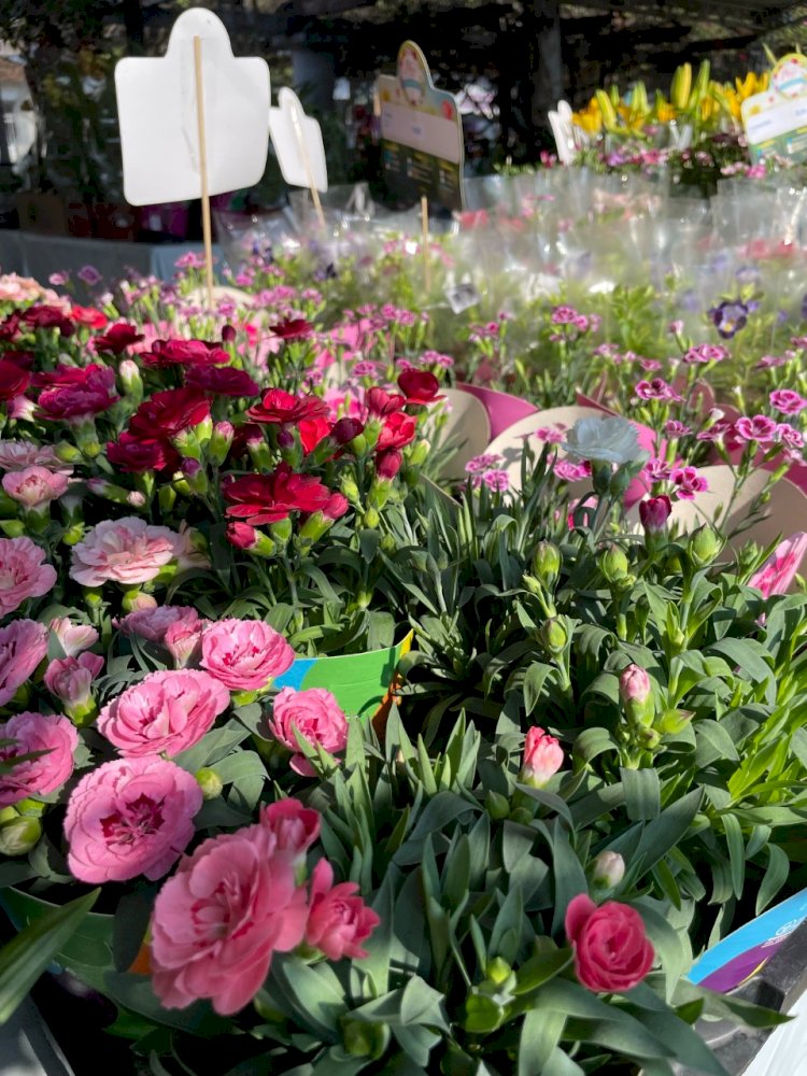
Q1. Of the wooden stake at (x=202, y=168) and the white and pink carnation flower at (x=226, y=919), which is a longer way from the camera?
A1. The wooden stake is more distant.

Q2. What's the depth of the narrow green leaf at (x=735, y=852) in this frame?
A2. 48 centimetres.

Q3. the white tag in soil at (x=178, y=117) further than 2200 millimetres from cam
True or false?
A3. false

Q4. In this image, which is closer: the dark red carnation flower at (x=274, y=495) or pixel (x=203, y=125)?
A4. Closer: the dark red carnation flower at (x=274, y=495)

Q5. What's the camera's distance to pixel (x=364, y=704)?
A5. Roughly 58 centimetres.

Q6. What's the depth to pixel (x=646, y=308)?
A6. Estimated at 100 centimetres.

